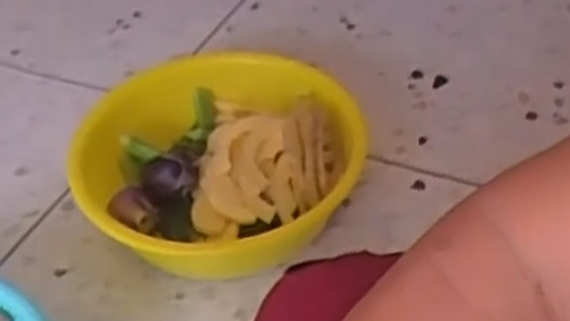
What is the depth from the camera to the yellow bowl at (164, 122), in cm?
106.6
